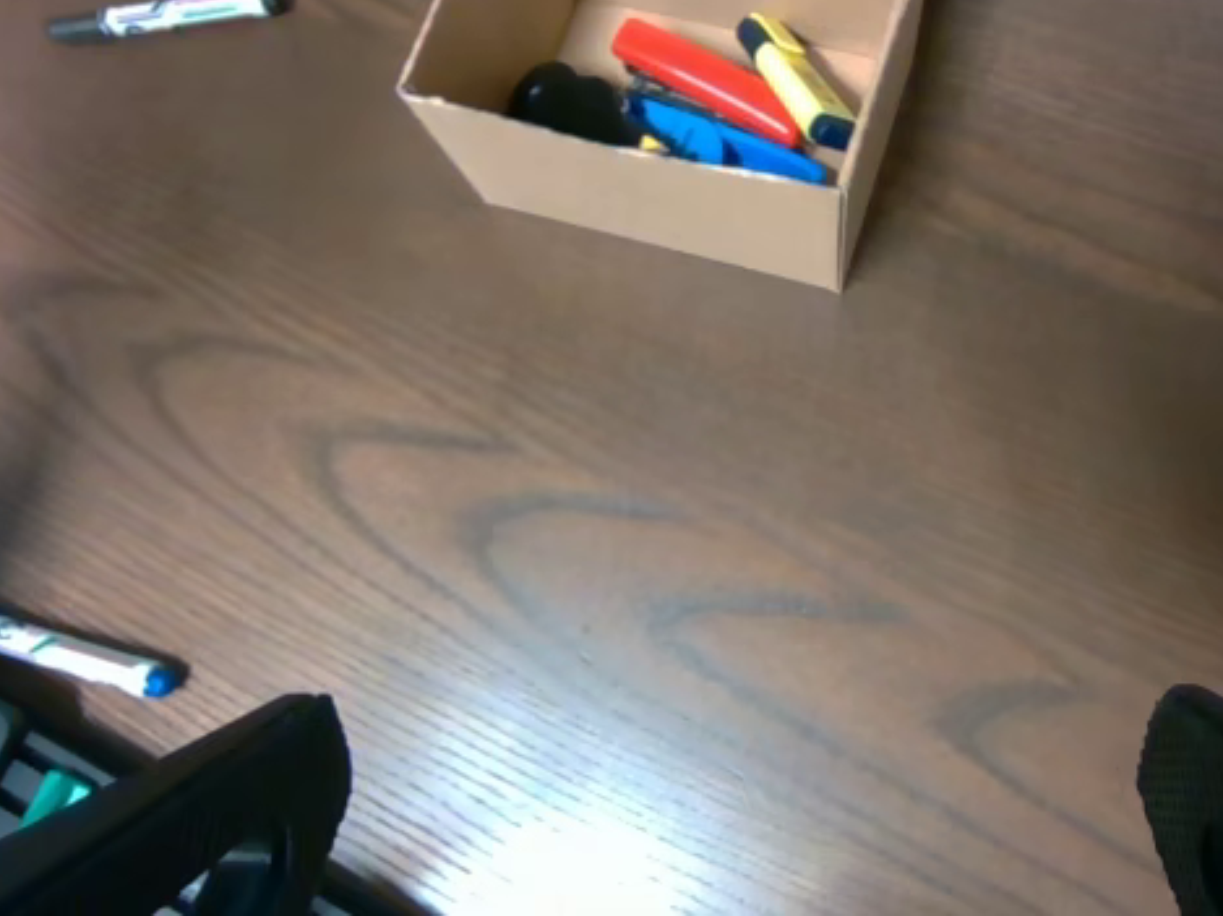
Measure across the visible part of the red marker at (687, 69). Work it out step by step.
Physical span ~ 9.9 cm
Opposite edges: (618, 32), (797, 127)
Span in pixels = sqrt((797 - 618)**2 + (127 - 32)**2) = 203 px
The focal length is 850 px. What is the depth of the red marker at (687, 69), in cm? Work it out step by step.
Depth = focal length * physical span / span in pixels = 850 * 9.9 / 203 = 41.5 cm
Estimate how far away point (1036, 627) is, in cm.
36.8
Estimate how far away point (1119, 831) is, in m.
0.35
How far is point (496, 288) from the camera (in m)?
0.43
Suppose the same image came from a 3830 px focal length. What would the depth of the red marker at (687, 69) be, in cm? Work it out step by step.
Depth = focal length * physical span / span in pixels = 3830 * 9.9 / 203 = 186.8 cm
